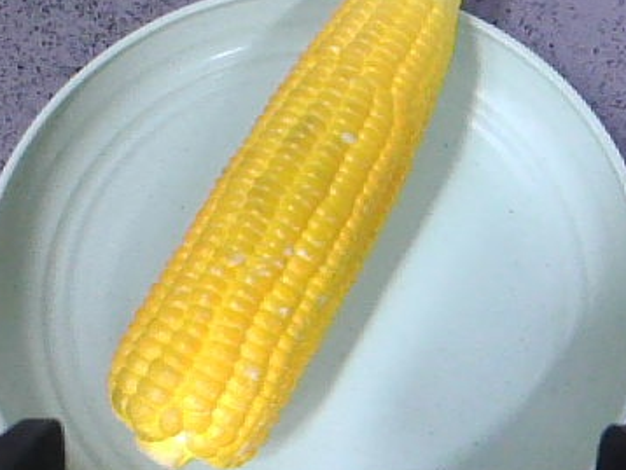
The camera sees point 341,311 at a depth of two hundred sixty-seven millimetres.
The camera sees point 118,296 at a depth of two hundred seventy millimetres.
The camera sees point 306,175 at a depth of two hundred twenty-nine millimetres.
The camera sees point 340,437 at a depth of two hundred fifty-one millimetres.
The camera sees point 394,325 at a depth of two hundred sixty-four millimetres.
